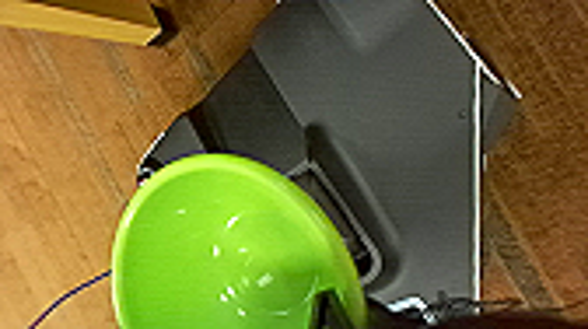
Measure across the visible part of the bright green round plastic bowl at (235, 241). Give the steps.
True span: about 10.1 cm
Edge pixels: (117, 241), (337, 241)
Apparent span = 337 - 117 = 220 px
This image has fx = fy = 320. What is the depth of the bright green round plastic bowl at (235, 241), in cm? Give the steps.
Distance from the camera = focal length * true span / apparent span = 320 * 10.1 / 220 = 14.7 cm
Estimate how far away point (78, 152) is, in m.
1.225
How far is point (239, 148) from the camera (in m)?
0.584
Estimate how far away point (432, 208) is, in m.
0.390
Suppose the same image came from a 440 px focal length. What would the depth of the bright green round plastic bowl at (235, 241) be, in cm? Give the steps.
Distance from the camera = focal length * true span / apparent span = 440 * 10.1 / 220 = 20.2 cm
